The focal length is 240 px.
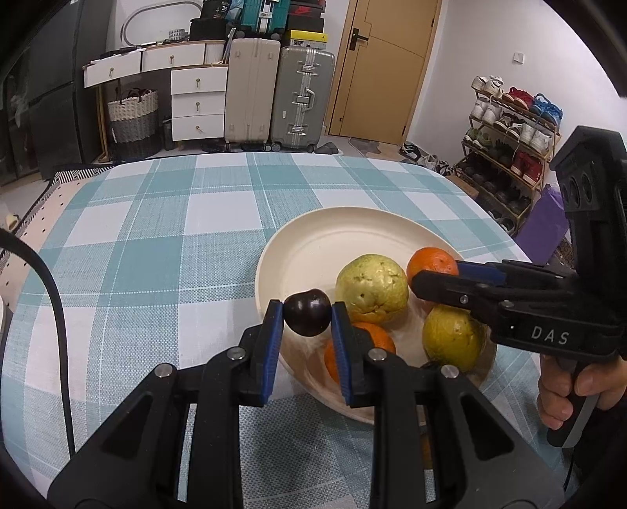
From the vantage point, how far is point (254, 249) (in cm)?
20.8

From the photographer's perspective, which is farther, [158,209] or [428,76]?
[428,76]

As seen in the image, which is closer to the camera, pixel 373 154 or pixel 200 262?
pixel 200 262

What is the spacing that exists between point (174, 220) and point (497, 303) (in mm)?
268

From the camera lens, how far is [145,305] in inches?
5.73

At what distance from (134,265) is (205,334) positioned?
0.311ft

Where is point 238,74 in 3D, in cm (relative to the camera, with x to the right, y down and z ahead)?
(-40.1, -101.0, 112.4)

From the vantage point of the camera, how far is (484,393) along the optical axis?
125mm

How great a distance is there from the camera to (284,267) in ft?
0.60

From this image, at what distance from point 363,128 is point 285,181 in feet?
7.16

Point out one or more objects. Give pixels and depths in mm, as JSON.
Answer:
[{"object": "teal-and-white checked tablecloth", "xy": [156, 235], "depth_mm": 199}, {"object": "orange", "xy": [381, 338], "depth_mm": 122}, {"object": "yellow-green guava", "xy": [371, 288], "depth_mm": 132}, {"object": "cream plate", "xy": [313, 250], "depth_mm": 206}, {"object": "dark plum", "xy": [307, 317], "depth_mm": 116}]

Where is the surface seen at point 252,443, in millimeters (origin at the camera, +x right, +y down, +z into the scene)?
(-30, 109, 96)

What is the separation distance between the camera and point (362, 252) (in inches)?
8.58

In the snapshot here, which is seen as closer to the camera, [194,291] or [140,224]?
[194,291]

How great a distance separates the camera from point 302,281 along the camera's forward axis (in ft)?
0.60

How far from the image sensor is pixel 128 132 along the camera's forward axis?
1081 mm

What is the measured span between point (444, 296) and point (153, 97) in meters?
1.70

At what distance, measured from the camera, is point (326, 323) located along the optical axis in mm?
120
